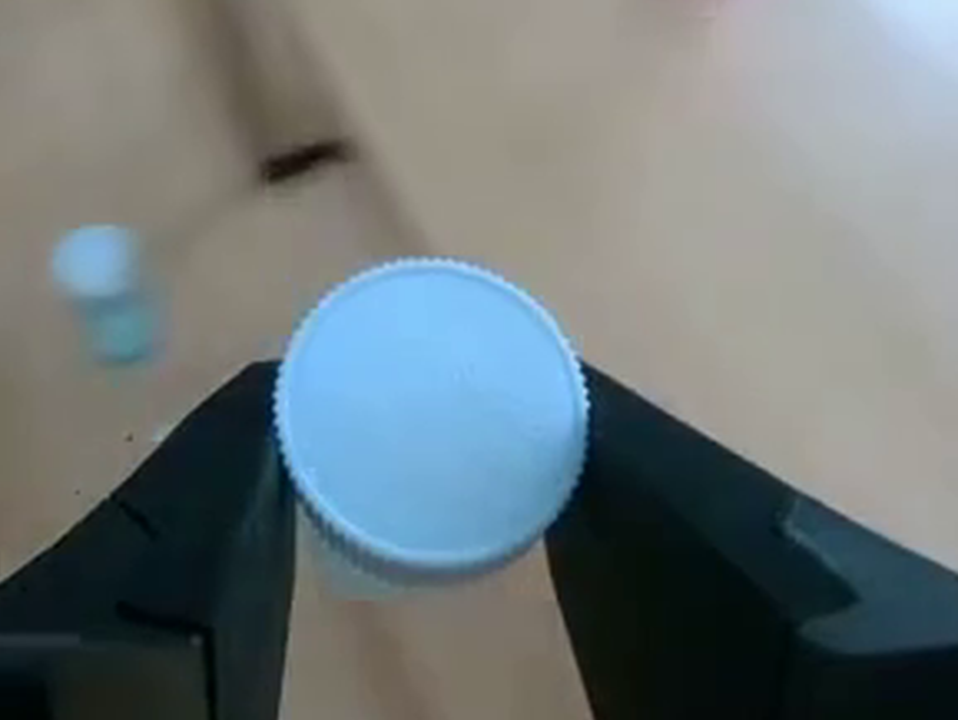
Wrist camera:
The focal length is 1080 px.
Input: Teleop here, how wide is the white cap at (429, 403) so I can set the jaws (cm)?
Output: 2.6 centimetres
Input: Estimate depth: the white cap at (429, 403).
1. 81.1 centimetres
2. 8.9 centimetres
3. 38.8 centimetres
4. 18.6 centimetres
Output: 2.
